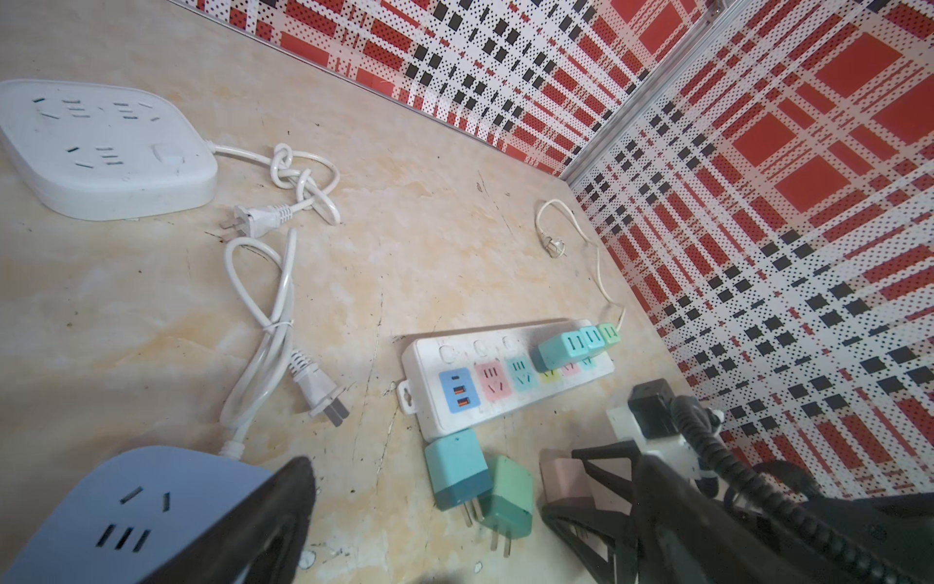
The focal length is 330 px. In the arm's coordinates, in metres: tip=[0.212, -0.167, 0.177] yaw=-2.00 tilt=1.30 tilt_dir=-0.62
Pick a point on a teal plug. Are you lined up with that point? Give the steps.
Teal plug: at (458, 473)
Spot straight below the gripper: (315, 555)
Error right in the image ≈ 0.083 m
Error up in the image ≈ 0.049 m
Image right, in the arm's axes = (cos(yaw), sin(yaw)) = (cos(-2.00), sin(-2.00)) = (-0.416, -0.909)
Image up, in the arm's axes = (-sin(yaw), cos(yaw)) = (0.909, -0.416)
Move = error right · image right + error up · image up = 0.083 · (-0.416, -0.909) + 0.049 · (0.909, -0.416) = (0.010, -0.096) m
New position = tip + move = (0.212, -0.167) + (0.010, -0.096) = (0.222, -0.263) m
Length of the move = √(0.010² + (-0.096)²) = 0.097 m
Lined up (within 0.02 m)? 0.097 ≥ 0.02, so no
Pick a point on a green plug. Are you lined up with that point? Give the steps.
Green plug: at (507, 505)
Spot straight below the gripper: (315, 555)
Error right in the image ≈ 0.128 m
Error up in the image ≈ 0.035 m
Image right, in the arm's axes = (cos(yaw), sin(yaw)) = (cos(-2.00), sin(-2.00)) = (-0.416, -0.909)
Image up, in the arm's axes = (-sin(yaw), cos(yaw)) = (0.909, -0.416)
Move = error right · image right + error up · image up = 0.128 · (-0.416, -0.909) + 0.035 · (0.909, -0.416) = (-0.021, -0.131) m
New position = tip + move = (0.212, -0.167) + (-0.021, -0.131) = (0.191, -0.298) m
Length of the move = √((-0.021)² + (-0.131)²) = 0.133 m
Lined up (within 0.02 m)? 0.133 ≥ 0.02, so no
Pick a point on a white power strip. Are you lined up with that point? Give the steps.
White power strip: at (478, 375)
Spot straight below the gripper: (315, 555)
Error right in the image ≈ 0.099 m
Error up in the image ≈ 0.128 m
Image right, in the arm's axes = (cos(yaw), sin(yaw)) = (cos(-2.00), sin(-2.00)) = (-0.416, -0.909)
Image up, in the arm's axes = (-sin(yaw), cos(yaw)) = (0.909, -0.416)
Move = error right · image right + error up · image up = 0.099 · (-0.416, -0.909) + 0.128 · (0.909, -0.416) = (0.075, -0.143) m
New position = tip + move = (0.212, -0.167) + (0.075, -0.143) = (0.287, -0.310) m
Length of the move = √(0.075² + (-0.143)²) = 0.161 m
Lined up (within 0.02 m)? 0.161 ≥ 0.02, so no
